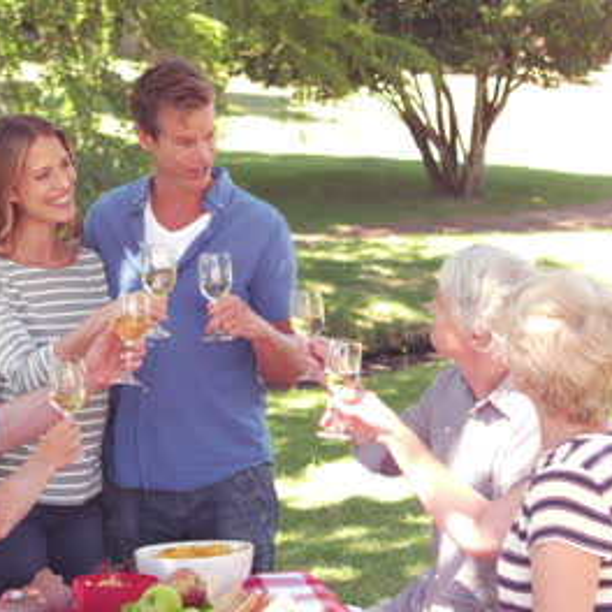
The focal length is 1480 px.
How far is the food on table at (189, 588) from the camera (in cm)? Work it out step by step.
Opposite edges: (176, 571), (204, 606)
Real span ~ 11.7 cm
Span in pixels = sqrt((204 - 176)**2 + (606 - 571)**2) = 45 px
Distance from the camera = focal length * real span / span in pixels = 1480 * 11.7 / 45 = 384.8 cm
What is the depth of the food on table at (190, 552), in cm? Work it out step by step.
Opposite edges: (156, 553), (235, 548)
Real span ~ 21.5 cm
Span in pixels = sqrt((235 - 156)**2 + (553 - 548)**2) = 79 px
Distance from the camera = focal length * real span / span in pixels = 1480 * 21.5 / 79 = 402.8 cm
